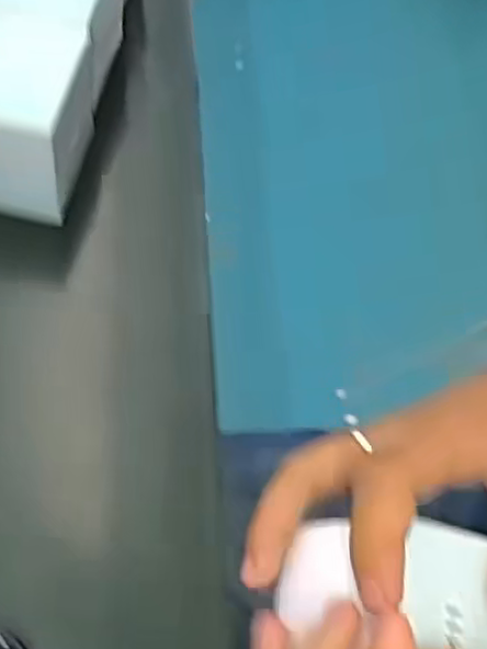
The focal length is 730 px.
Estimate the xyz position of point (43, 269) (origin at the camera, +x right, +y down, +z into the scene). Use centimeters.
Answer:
(-12.0, -3.3, 43.2)

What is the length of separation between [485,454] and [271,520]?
71mm

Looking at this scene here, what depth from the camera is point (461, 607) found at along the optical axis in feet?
0.717

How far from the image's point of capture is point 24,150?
30.0cm

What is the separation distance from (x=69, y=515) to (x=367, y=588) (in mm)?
290

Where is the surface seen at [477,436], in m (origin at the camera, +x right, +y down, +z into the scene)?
(0.074, 0.037, 0.247)

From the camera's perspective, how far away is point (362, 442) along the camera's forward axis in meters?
0.260

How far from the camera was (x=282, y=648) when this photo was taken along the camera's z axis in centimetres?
22.1

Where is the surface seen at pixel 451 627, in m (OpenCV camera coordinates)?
(0.059, 0.088, 0.215)

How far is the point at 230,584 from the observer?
430 millimetres

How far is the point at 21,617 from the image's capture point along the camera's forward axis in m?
0.410

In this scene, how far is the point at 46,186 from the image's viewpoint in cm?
32.1

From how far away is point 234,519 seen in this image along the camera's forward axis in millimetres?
440

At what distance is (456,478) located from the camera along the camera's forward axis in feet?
0.797
